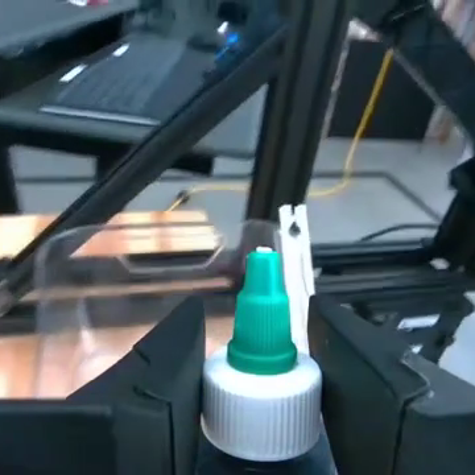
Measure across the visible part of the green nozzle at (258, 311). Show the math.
True size ≈ 1.1 cm
Opposite edges: (235, 311), (289, 311)
Size in pixels = 289 − 235 = 54 px
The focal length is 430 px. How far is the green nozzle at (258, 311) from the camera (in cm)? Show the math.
Distance = focal length × true size / size in pixels = 430 × 1.1 / 54 = 8.8 cm
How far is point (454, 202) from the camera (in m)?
0.438
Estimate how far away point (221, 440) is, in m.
0.082
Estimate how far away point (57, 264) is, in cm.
26.7
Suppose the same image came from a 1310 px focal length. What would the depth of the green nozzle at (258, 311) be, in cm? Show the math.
Distance = focal length × true size / size in pixels = 1310 × 1.1 / 54 = 26.7 cm
